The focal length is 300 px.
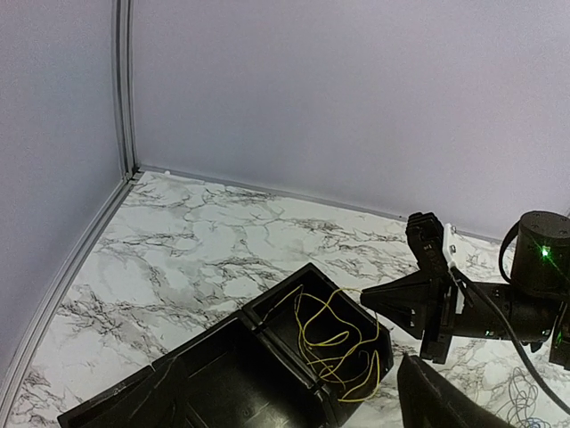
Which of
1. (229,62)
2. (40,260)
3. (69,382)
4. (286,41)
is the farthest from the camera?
(229,62)

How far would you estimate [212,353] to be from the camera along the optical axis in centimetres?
33.3

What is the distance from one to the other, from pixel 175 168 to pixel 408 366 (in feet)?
2.130

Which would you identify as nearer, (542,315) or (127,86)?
(542,315)

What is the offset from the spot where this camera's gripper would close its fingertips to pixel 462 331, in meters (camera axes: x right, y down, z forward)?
(0.161, 0.051, 0.146)

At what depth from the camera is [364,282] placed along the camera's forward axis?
0.501 m

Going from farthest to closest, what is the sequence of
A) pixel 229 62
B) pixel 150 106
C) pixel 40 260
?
pixel 150 106, pixel 229 62, pixel 40 260

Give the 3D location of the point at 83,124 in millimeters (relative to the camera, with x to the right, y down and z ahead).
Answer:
(-366, -169, 426)

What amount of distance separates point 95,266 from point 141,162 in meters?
0.309

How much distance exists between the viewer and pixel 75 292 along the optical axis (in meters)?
0.366

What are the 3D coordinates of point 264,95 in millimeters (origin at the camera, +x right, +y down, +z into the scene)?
(-49, -230, 526)

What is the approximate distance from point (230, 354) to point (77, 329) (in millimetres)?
220

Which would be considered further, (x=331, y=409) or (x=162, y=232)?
(x=162, y=232)

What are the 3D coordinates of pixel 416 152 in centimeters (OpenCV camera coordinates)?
(26.1, -13.9, 57.6)

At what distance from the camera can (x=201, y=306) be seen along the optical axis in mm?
407

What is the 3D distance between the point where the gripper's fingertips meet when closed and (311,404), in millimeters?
244

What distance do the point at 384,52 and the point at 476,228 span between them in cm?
51.6

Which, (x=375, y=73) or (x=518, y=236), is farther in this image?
(x=375, y=73)

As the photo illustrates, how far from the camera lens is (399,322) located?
0.947ft

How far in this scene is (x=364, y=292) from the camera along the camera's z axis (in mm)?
303

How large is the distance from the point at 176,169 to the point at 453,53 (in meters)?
0.621

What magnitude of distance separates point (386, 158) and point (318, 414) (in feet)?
1.605

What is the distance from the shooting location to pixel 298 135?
575mm

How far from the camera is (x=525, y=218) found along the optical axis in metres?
0.210

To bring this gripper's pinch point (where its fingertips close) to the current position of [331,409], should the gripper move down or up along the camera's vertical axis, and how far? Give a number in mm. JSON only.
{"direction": "down", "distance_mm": 149}

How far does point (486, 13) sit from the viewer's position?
0.372 meters

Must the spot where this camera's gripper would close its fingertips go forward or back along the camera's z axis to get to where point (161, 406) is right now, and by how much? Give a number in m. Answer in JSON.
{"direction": "back", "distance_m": 0.021}
